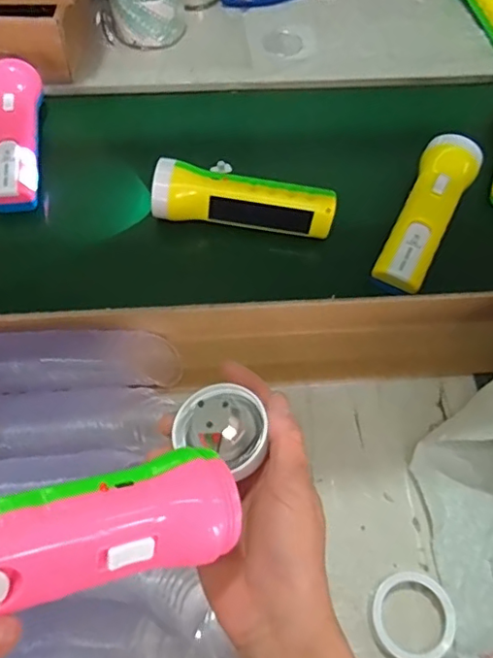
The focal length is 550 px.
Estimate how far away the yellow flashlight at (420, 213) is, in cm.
50.4
